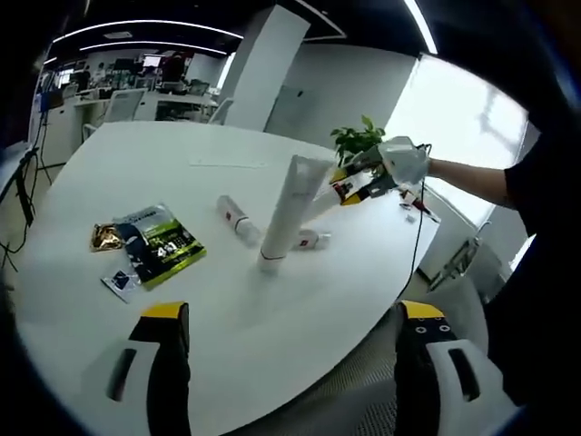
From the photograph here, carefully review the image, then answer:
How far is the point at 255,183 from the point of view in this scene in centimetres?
53.9

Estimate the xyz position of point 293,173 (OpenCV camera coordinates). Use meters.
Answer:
(0.000, -0.049, 0.210)

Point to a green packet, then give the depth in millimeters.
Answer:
(163, 243), 250 millimeters

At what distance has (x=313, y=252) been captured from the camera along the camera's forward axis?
386 mm

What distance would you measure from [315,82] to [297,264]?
3.617m

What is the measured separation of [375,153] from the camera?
323mm

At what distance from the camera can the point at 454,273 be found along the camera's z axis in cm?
146.7

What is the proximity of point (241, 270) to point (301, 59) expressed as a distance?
4338 mm

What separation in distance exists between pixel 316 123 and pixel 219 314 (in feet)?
10.910

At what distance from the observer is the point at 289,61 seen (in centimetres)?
234.5

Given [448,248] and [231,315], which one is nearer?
[231,315]

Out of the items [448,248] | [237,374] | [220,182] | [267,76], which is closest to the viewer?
[237,374]

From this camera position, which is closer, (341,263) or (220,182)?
(341,263)

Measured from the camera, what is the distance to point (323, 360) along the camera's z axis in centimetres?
20.2

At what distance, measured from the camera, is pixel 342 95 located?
2.572 meters

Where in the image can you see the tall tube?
(289, 211)

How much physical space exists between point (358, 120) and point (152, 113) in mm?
2774

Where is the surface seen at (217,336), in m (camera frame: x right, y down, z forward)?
(-0.092, 0.142, 0.184)

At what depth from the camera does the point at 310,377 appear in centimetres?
17.6
